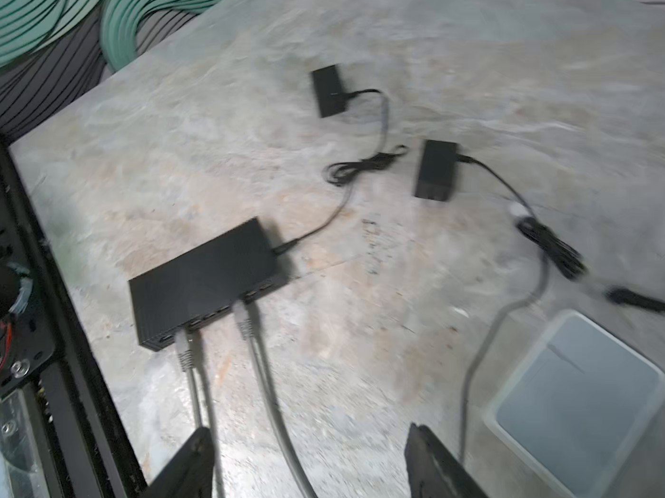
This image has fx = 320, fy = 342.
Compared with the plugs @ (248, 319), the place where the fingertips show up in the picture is lower.
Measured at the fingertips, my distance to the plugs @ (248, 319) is 20.0 centimetres.
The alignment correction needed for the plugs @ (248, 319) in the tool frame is 5.2 centimetres to the left and 8.7 centimetres down.
